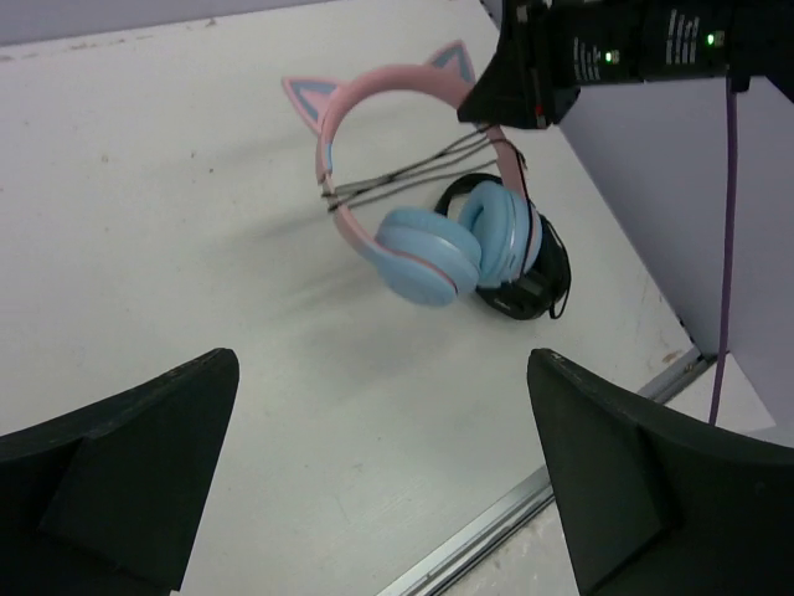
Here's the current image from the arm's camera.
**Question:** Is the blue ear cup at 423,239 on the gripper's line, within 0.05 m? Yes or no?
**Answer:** No

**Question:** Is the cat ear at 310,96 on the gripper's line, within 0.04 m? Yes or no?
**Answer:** No

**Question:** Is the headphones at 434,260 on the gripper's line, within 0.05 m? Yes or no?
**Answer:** No

